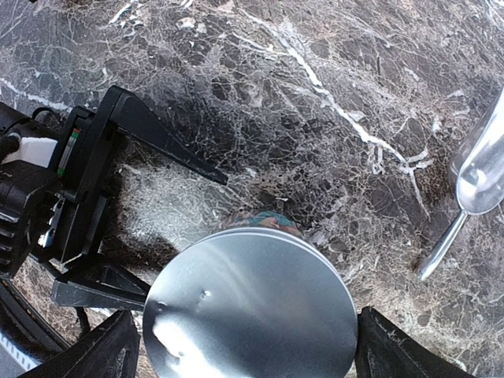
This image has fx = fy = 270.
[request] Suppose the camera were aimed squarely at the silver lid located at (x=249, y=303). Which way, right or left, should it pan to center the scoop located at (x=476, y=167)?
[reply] right
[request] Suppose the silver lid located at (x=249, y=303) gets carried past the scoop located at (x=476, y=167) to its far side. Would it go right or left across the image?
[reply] right
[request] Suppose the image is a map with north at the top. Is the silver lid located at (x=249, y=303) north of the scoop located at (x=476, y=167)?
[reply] no
